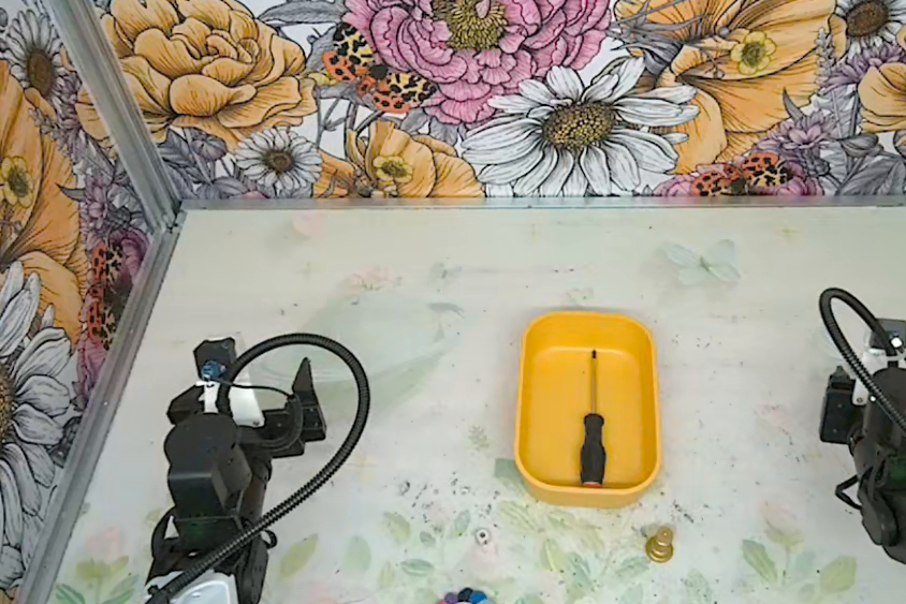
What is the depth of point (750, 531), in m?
0.915
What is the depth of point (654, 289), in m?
1.143
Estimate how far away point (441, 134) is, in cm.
118.8
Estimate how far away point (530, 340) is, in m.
1.009
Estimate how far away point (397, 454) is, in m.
0.977
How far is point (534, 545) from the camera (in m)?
0.900
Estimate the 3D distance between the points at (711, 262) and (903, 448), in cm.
48.8
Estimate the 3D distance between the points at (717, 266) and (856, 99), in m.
0.302
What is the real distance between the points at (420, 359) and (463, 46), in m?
0.415
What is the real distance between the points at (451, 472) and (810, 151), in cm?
70.9
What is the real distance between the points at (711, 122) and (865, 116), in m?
0.221
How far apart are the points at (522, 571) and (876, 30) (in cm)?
80.5
